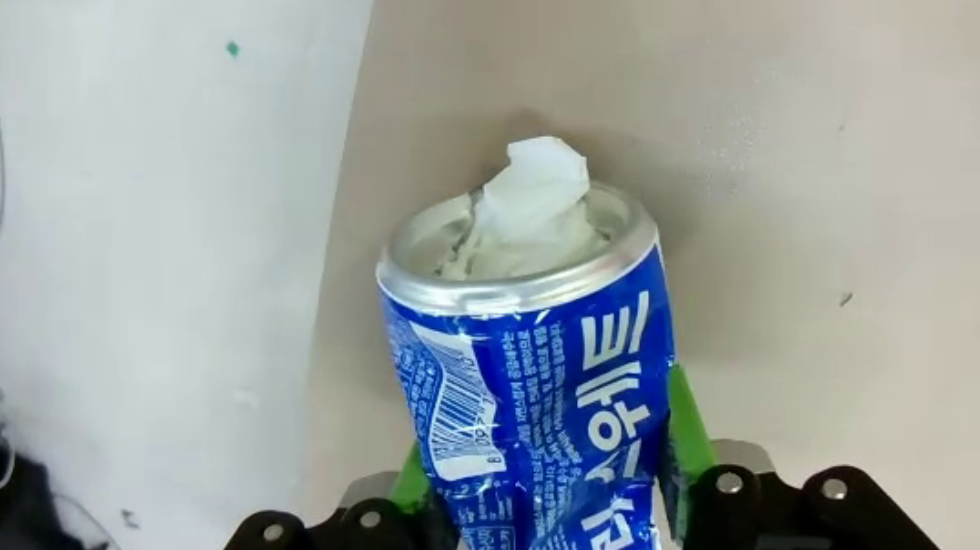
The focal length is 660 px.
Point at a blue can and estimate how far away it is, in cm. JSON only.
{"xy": [532, 377], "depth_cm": 10.7}
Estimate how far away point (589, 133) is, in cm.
14.3
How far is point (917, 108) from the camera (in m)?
0.138
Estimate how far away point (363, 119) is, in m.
0.141
